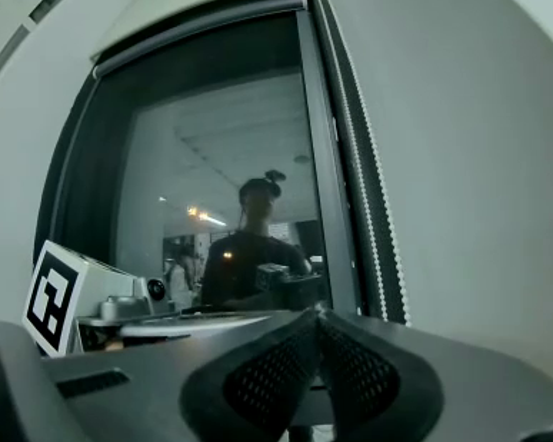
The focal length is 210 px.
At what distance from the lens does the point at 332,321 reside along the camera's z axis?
0.099 metres

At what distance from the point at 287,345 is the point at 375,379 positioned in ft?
0.121

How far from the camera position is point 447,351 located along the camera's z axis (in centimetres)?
5.1

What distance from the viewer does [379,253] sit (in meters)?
0.236

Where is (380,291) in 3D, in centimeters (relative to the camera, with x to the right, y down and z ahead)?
(12.1, 8.6, 23.4)

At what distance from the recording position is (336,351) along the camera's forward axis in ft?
0.310

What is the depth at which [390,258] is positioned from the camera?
8.95 inches

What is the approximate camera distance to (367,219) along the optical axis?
0.798 ft

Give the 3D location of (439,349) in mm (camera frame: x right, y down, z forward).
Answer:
(50, 44, 53)

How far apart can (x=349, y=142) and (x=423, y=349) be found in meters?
0.266

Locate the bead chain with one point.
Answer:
(380, 205)

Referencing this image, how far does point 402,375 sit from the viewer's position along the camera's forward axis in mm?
49

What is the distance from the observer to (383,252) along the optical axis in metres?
0.233
